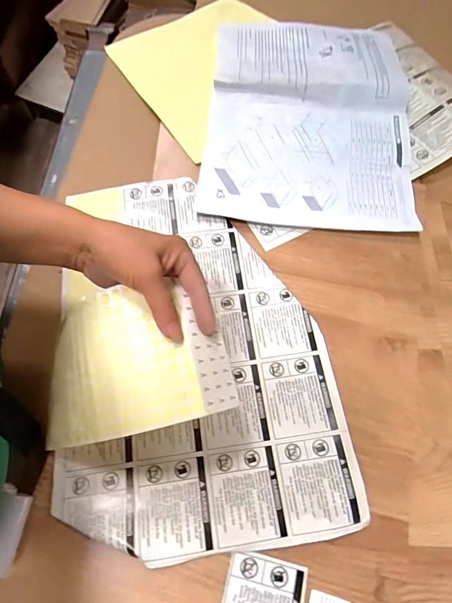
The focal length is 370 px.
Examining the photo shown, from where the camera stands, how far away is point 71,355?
1.131 feet

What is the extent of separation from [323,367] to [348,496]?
0.411ft

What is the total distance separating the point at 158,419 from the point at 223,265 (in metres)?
0.211

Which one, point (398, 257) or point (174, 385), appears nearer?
point (174, 385)

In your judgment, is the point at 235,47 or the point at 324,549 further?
the point at 235,47

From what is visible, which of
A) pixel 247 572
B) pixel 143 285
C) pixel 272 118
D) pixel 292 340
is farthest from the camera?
pixel 272 118

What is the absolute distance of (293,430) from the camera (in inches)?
15.00

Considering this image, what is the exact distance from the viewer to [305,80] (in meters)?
0.523

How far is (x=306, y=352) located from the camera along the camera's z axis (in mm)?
410

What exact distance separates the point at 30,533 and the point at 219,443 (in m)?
0.192

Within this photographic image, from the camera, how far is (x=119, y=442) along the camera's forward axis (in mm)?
373

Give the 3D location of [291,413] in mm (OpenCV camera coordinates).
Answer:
(69, 119, 387)

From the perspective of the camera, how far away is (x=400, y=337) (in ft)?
1.376

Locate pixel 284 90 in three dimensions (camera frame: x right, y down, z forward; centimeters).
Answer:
(8.3, -30.1, 52.2)

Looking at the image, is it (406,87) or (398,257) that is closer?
(398,257)

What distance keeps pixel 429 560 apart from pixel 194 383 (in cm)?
27.9

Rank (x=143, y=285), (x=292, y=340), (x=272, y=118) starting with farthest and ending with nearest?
(x=272, y=118)
(x=292, y=340)
(x=143, y=285)

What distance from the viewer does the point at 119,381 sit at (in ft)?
1.010

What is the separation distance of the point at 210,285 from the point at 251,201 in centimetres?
12.4

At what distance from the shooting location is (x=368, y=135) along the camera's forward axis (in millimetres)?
502

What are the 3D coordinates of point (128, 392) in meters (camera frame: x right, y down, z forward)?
(-0.081, 0.076, 0.306)

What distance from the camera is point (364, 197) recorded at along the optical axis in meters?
0.472

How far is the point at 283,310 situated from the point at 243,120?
11.06 inches
